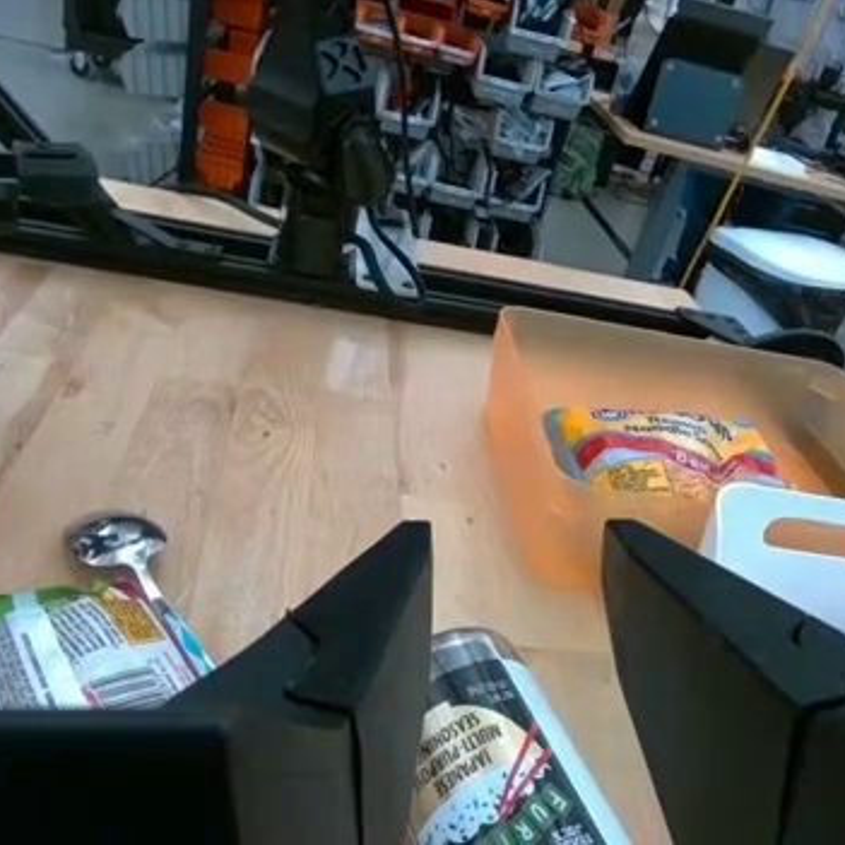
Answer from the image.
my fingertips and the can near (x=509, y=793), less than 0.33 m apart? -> Yes
